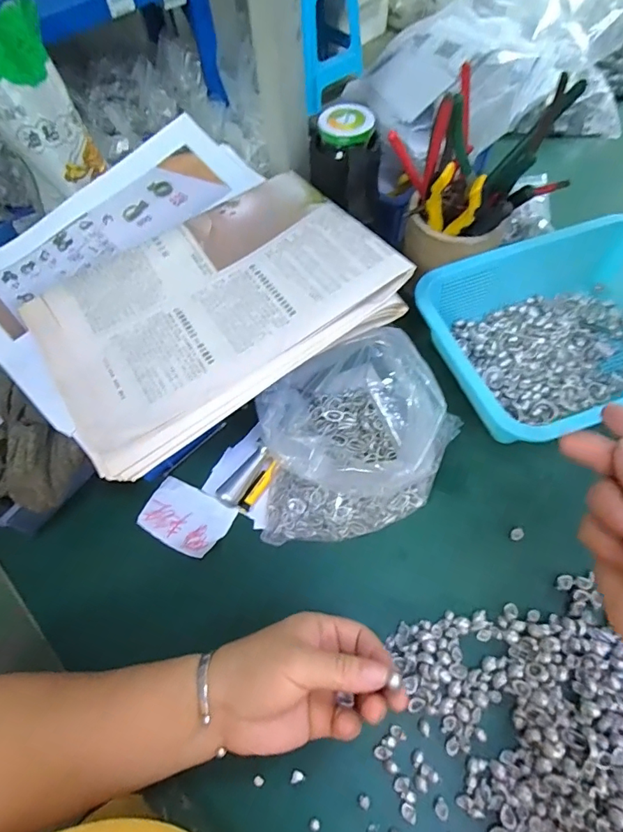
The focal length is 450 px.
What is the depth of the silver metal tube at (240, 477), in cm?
40.7
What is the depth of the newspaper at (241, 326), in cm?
38.3
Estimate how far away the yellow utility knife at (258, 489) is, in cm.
41.0
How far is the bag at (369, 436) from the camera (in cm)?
38.2
